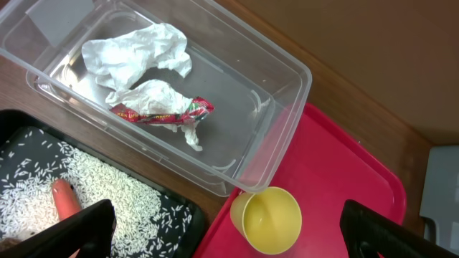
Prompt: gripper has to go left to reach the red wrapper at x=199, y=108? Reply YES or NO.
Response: YES

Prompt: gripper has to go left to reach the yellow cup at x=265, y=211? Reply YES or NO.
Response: NO

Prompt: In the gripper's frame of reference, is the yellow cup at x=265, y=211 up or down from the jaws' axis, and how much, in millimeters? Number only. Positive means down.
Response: 176

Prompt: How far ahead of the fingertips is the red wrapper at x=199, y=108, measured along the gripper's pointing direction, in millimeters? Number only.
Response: 212

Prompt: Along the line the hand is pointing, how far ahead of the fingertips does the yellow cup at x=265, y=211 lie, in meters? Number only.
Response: 0.173

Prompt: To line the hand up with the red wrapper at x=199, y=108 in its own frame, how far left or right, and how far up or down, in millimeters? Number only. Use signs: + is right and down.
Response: -39, 36

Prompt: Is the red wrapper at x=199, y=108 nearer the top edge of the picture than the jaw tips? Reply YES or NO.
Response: YES

